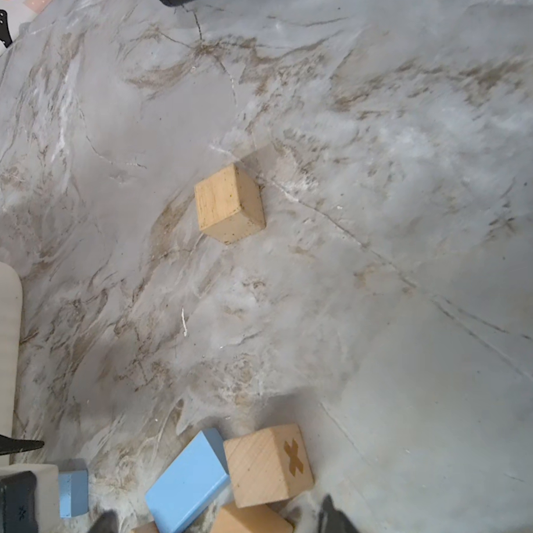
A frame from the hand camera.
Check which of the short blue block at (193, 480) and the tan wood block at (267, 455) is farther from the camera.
the short blue block
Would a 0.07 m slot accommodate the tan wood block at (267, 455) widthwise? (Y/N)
Y
